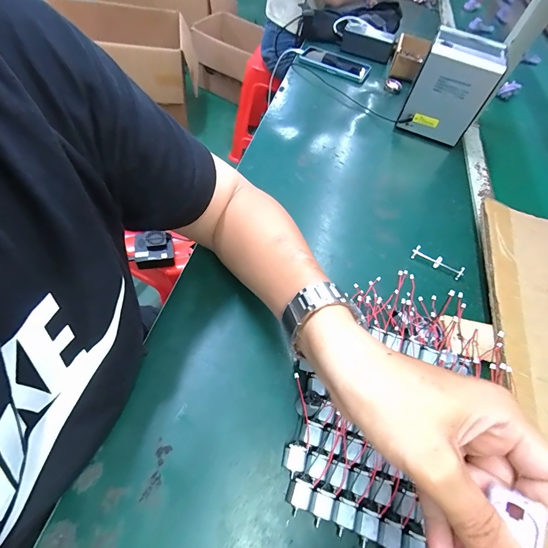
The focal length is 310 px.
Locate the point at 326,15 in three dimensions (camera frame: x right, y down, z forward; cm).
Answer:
(13.9, -68.4, 82.3)

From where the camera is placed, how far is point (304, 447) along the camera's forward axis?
284mm

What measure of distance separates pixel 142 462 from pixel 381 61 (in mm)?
975

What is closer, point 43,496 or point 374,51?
point 43,496

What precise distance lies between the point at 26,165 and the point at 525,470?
0.310 m

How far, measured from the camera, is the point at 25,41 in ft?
0.571

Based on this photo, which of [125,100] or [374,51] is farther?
[374,51]

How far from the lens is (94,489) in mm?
258

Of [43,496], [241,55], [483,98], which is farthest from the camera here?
[241,55]

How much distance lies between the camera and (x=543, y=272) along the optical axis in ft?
1.375

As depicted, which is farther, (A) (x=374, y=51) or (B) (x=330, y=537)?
(A) (x=374, y=51)

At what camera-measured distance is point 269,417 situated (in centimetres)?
30.9

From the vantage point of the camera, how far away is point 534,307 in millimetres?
402

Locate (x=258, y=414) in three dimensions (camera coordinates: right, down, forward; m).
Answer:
(-0.016, 0.140, 0.311)

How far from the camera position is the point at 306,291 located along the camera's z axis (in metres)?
0.225

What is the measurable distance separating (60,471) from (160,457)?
78 millimetres

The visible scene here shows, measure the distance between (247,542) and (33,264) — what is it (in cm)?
26.5

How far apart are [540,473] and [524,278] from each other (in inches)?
13.51

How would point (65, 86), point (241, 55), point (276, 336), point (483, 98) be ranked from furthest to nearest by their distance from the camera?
point (241, 55), point (483, 98), point (276, 336), point (65, 86)

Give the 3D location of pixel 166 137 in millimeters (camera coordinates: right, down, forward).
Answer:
(-90, -114, 261)

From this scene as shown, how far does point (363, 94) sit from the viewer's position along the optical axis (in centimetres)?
70.5

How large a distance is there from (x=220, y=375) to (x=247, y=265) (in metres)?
0.121

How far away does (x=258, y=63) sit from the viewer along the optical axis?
127.4 cm
